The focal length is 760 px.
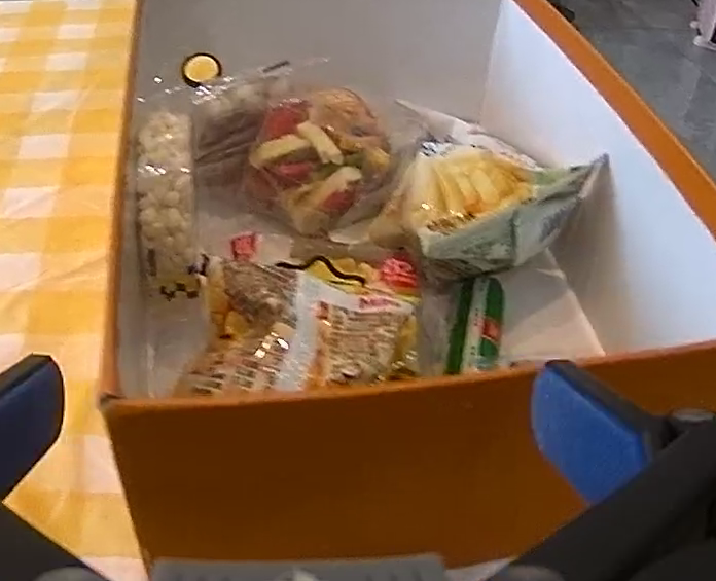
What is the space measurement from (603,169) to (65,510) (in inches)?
10.73

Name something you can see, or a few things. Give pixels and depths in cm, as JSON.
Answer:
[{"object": "orange box", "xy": [416, 466], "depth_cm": 21.1}, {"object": "yellow-and-white printed packet", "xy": [313, 329], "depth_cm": 26.2}, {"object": "small green-and-white packet", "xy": [476, 329], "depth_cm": 32.8}]

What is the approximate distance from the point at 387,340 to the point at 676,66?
5.036ft

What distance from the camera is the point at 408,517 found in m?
0.231

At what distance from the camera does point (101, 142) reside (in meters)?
0.441

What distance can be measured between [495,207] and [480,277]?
0.129 feet

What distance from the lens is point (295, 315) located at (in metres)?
0.263

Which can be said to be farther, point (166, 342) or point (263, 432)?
point (166, 342)

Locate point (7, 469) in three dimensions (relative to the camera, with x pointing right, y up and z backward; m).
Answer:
(-0.051, -0.028, -0.104)

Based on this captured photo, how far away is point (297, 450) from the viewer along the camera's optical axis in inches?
7.67

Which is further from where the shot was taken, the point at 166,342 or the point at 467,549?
the point at 166,342

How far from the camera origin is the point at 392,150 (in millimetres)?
366

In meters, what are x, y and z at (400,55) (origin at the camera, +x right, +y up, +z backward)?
(0.026, 0.137, -0.440)

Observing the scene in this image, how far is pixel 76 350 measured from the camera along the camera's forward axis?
32.6 centimetres

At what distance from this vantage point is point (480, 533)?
250 millimetres

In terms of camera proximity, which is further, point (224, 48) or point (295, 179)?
point (224, 48)

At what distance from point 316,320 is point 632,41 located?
158.5cm

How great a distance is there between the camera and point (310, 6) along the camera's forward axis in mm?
406
